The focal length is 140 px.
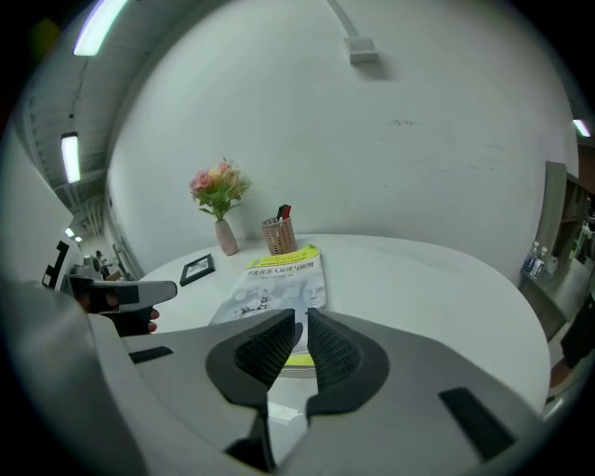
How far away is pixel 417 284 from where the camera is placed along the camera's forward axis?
18.8 cm

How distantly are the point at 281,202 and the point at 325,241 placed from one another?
21.7 cm

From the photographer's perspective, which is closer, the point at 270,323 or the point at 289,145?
the point at 270,323

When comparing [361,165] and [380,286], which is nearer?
[380,286]

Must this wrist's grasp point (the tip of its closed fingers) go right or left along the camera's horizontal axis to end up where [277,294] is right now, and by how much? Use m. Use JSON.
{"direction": "left", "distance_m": 0.030}

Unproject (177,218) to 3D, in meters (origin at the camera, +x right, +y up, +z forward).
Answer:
(-0.742, 0.139, 0.690)

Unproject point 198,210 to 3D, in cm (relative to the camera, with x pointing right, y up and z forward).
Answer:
(-51.3, 15.4, 61.8)

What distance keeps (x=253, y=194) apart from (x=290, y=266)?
0.354 metres

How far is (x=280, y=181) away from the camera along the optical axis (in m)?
0.467

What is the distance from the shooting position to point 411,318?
144 millimetres

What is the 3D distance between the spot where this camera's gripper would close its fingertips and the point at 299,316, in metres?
0.085

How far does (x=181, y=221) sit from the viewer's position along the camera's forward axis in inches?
27.18

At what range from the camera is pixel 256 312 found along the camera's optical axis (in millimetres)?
197

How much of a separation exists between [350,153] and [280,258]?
0.368m

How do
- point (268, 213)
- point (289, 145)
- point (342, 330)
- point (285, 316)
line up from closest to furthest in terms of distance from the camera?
point (342, 330)
point (285, 316)
point (289, 145)
point (268, 213)

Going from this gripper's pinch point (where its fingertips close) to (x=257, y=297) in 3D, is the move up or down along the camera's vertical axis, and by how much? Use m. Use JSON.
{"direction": "down", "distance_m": 0.045}

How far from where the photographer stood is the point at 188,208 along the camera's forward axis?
2.079 ft

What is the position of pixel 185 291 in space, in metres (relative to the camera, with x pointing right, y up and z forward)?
(-0.313, -0.139, 0.312)

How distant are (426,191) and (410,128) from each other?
0.649 feet

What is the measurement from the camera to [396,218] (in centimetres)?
40.2

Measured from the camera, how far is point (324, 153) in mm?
392

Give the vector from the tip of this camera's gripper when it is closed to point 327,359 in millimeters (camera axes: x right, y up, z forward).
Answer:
(24, -18, -37)

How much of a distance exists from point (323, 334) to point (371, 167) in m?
0.452

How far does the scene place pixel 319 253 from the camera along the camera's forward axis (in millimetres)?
300

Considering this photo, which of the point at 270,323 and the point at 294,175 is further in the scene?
the point at 294,175

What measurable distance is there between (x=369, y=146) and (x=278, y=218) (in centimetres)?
35.1

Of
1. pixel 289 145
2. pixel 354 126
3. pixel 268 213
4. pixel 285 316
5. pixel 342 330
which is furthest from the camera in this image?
pixel 268 213
